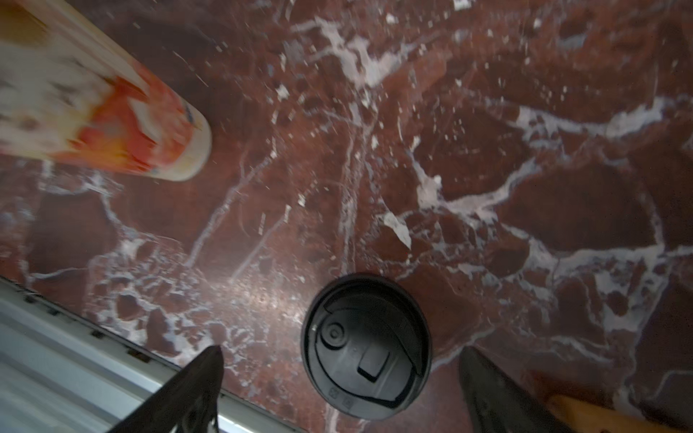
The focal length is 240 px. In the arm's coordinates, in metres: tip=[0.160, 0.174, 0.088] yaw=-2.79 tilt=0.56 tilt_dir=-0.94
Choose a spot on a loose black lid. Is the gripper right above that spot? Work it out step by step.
Loose black lid: at (366, 345)
Going straight down, the gripper lands at: (356, 309)
Error right in the picture ≈ 0.006 m
Error up in the picture ≈ -0.020 m
Picture right, in the arm's axes = (cos(yaw), sin(yaw)) = (cos(-2.79), sin(-2.79)) = (-0.939, -0.344)
Picture up, in the arm's axes = (-sin(yaw), cos(yaw)) = (0.344, -0.939)
Move = error right × picture right + error up × picture up = 0.006 × (-0.939, -0.344) + (-0.020) × (0.344, -0.939) = (-0.013, 0.017) m
Target = tip + move = (0.160, 0.174) + (-0.013, 0.017) = (0.147, 0.191) m
Distance to move = √((-0.013)² + 0.017²) = 0.021 m
Lined up (within 0.02 m)? 0.021 ≥ 0.02, so no
